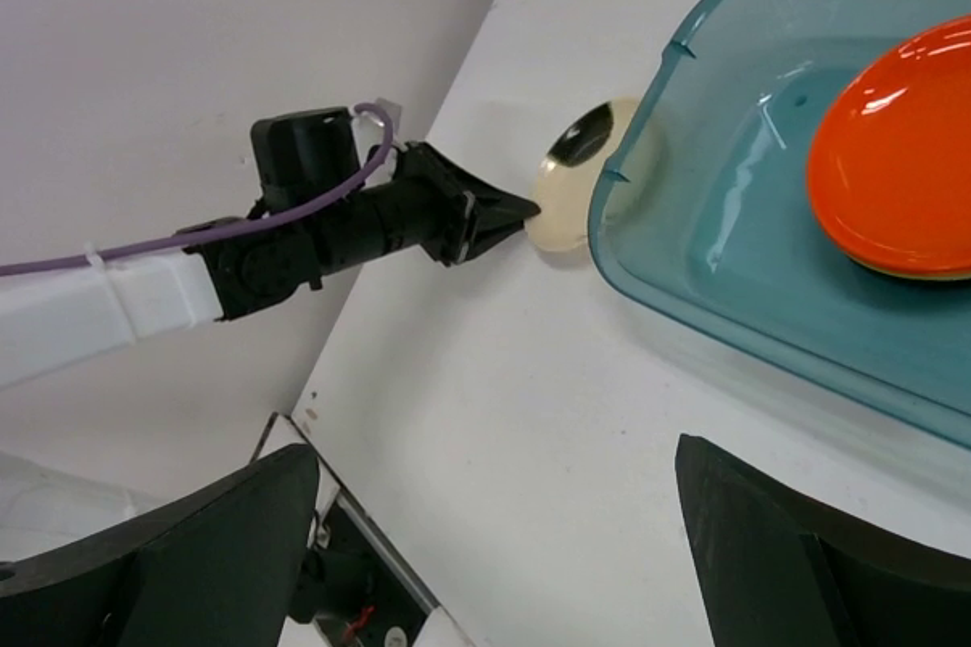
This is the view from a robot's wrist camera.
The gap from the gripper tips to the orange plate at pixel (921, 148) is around thirteen inches.
